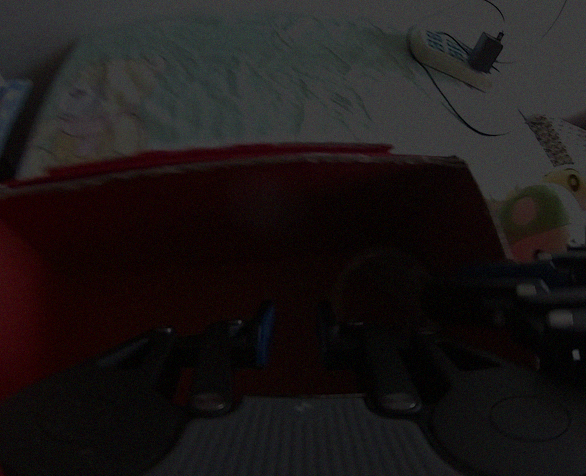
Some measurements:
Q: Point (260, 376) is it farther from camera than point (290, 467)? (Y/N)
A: Y.
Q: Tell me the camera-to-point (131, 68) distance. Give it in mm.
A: 339
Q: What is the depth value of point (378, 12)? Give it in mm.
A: 471
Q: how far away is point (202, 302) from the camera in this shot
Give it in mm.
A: 235
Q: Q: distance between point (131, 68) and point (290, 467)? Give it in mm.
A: 444
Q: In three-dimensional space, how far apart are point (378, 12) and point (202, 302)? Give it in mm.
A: 565
